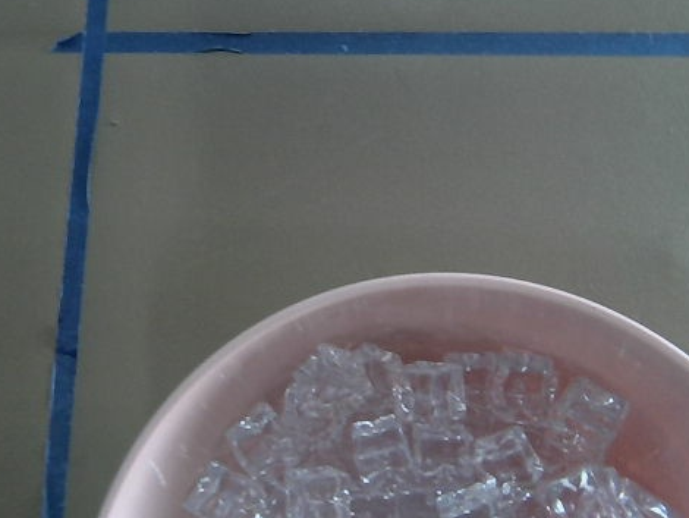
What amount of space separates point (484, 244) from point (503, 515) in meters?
0.110

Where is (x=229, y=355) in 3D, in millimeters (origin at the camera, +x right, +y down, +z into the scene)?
(-32, 27, 188)

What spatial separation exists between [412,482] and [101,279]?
158mm

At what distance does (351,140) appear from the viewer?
0.972 ft

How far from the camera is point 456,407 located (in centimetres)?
23.7

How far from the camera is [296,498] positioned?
0.238 metres

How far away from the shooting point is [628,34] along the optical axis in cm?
29.6

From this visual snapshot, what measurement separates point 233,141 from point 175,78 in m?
0.040

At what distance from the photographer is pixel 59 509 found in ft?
0.933

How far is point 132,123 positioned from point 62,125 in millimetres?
33

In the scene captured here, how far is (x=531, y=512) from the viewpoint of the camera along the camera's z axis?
0.228 m

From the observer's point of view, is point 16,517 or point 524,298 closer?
point 524,298

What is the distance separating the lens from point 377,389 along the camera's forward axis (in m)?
0.238

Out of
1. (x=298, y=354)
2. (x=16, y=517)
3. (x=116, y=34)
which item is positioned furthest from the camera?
(x=116, y=34)

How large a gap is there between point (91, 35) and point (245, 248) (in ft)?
0.404

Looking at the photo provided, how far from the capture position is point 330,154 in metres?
0.296

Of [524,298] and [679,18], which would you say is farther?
[679,18]

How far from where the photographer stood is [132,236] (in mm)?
296

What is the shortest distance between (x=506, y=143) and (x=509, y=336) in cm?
10.3

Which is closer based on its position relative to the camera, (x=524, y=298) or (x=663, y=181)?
(x=524, y=298)

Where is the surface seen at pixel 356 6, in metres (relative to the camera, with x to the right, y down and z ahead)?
(0.005, -0.112, 0.302)

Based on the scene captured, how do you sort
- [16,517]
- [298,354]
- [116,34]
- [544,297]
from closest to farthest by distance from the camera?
[544,297] → [298,354] → [16,517] → [116,34]

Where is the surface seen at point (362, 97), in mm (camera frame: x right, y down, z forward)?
(8, -71, 298)
